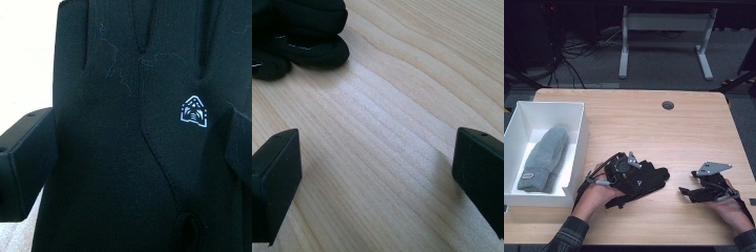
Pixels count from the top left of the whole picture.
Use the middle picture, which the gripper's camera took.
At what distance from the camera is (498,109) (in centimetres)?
12.8

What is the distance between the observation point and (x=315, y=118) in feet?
0.378

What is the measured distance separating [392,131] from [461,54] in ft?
0.225

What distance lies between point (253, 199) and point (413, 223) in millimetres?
66

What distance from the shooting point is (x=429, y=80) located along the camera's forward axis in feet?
0.434

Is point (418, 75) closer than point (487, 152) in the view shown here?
No

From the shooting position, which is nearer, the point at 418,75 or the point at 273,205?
the point at 273,205

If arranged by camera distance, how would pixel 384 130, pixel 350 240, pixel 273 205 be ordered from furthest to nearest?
pixel 384 130 > pixel 350 240 > pixel 273 205

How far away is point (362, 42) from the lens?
5.56 inches

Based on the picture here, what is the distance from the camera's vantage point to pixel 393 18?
0.501 ft

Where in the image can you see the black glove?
[255,32]

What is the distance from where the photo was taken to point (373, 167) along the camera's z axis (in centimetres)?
10.7

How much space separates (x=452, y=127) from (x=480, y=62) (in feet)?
0.162

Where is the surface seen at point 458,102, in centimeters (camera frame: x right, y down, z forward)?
(4.3, -1.2, 12.7)

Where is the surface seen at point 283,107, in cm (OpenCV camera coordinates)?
(-5.0, -0.9, 11.6)

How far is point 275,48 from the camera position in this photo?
0.122 metres

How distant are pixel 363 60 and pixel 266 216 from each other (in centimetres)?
10.1

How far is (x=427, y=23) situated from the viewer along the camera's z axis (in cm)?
15.3
